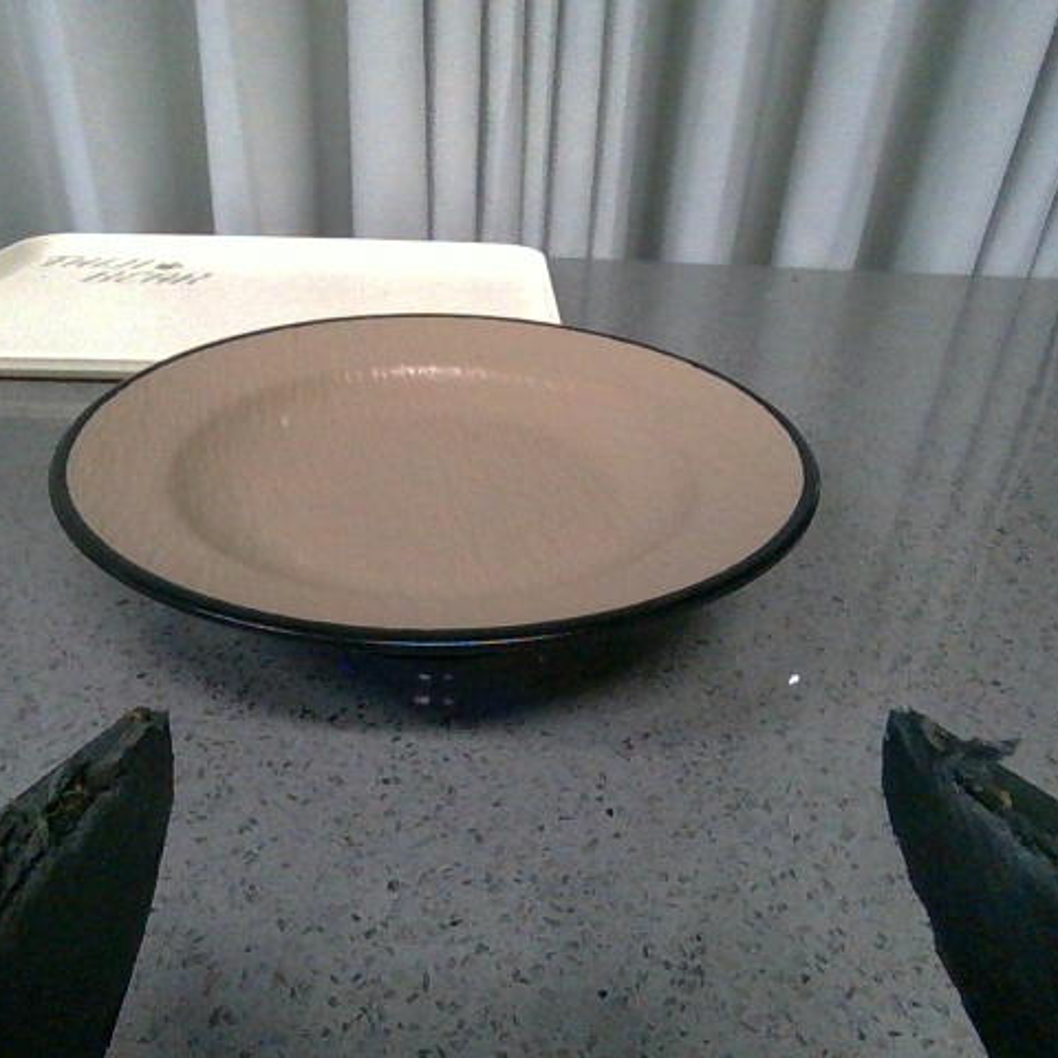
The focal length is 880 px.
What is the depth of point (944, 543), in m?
0.31
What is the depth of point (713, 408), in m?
0.30
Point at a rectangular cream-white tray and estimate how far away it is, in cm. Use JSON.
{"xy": [67, 307], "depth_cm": 54.3}
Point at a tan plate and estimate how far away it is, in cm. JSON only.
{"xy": [389, 483], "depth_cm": 30.0}
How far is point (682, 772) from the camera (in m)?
0.21
